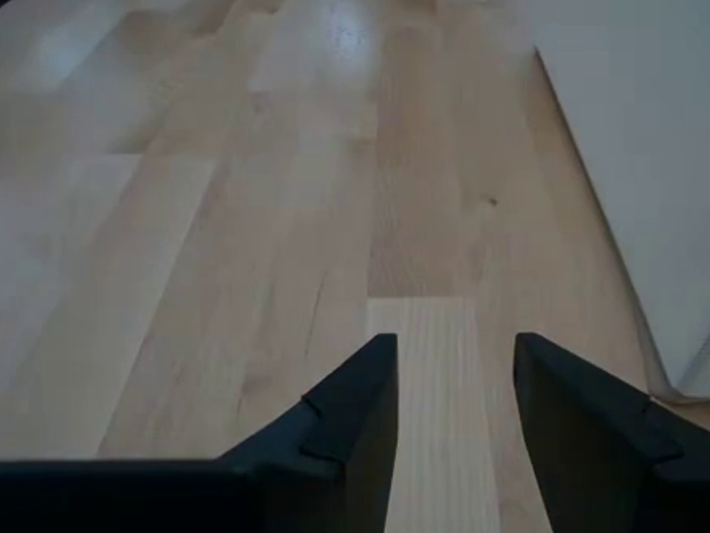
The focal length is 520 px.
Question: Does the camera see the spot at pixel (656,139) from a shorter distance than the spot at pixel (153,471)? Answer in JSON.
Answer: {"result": false}

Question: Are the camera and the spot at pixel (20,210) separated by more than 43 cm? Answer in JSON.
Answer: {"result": false}

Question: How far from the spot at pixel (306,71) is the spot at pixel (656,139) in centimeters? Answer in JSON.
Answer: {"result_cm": 25}

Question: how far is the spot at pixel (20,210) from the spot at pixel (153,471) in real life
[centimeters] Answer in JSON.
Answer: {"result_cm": 28}

